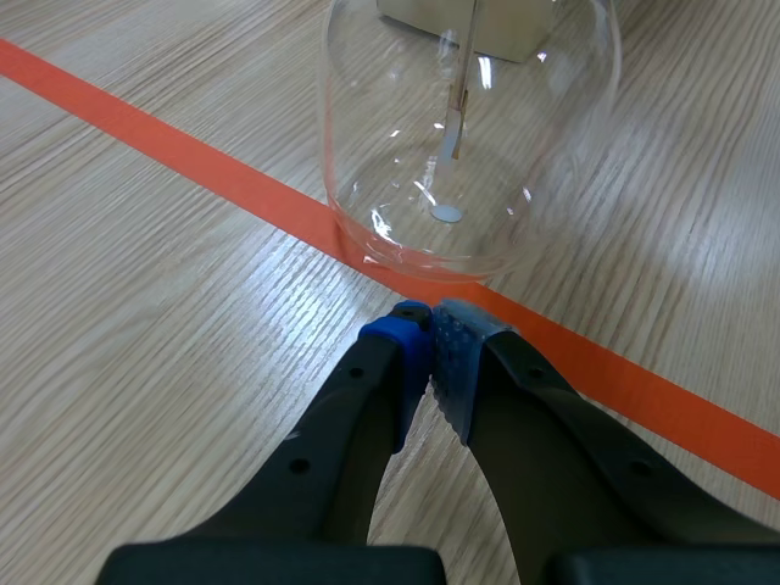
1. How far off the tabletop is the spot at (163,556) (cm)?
approx. 10.0 cm
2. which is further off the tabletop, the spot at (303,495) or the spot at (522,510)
the spot at (303,495)
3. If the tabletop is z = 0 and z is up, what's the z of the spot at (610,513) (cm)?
approx. 8.2 cm
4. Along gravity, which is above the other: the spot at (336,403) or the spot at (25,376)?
the spot at (336,403)
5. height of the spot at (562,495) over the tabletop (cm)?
approx. 7.0 cm
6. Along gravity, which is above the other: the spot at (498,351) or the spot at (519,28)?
the spot at (498,351)
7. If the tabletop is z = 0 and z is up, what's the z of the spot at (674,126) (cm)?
approx. 0.0 cm
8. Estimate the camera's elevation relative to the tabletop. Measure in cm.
approx. 14.9 cm
